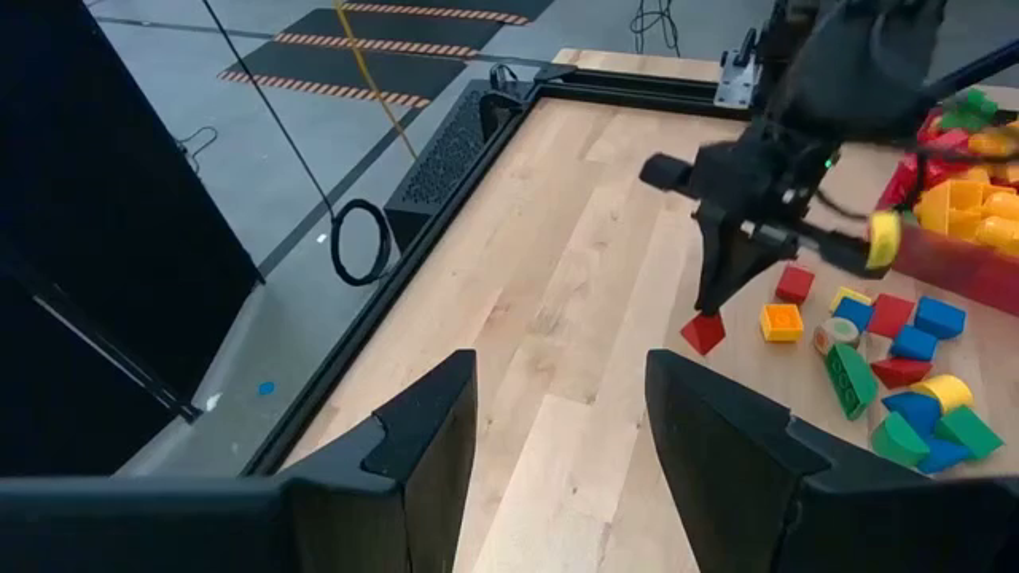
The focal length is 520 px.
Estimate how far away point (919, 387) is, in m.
0.46
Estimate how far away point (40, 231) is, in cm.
108.0
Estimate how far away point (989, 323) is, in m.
0.51
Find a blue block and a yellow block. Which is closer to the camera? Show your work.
Blue block: at (940, 319), depth: about 49.3 cm
Yellow block: at (946, 389), depth: about 44.4 cm
Compare the depths: 44.4 < 49.3
Answer: yellow block
